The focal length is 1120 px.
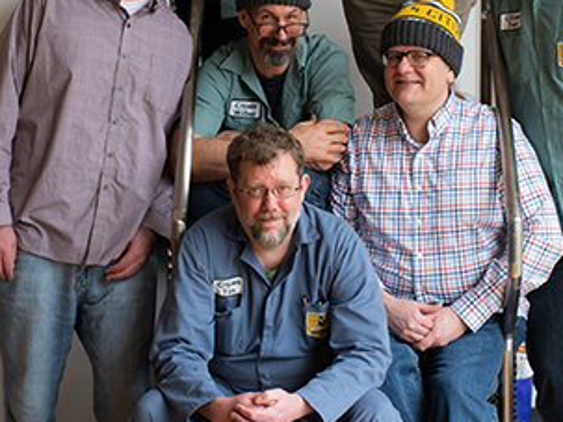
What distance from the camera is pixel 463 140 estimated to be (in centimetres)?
285

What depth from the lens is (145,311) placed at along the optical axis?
307cm

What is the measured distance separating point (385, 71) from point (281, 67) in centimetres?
29

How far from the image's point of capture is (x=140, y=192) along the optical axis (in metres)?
2.97

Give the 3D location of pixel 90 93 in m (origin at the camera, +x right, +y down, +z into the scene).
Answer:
(-0.49, -0.30, 2.91)

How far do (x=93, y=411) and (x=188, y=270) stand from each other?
771mm

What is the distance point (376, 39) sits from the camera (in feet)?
10.9

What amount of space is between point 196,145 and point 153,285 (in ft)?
1.33

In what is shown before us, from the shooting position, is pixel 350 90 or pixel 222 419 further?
pixel 350 90

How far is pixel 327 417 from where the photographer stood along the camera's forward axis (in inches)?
102

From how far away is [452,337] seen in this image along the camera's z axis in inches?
111

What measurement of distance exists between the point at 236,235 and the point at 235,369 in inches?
12.8

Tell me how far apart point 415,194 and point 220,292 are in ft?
1.83

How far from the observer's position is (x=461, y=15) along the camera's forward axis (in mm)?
3295

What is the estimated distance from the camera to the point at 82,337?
10.2 ft

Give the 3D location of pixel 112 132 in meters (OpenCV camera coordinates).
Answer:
(-0.44, -0.20, 2.93)

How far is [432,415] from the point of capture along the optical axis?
274 centimetres

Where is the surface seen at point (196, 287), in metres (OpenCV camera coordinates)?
(-0.20, 0.18, 2.73)

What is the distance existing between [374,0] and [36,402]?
58.1 inches
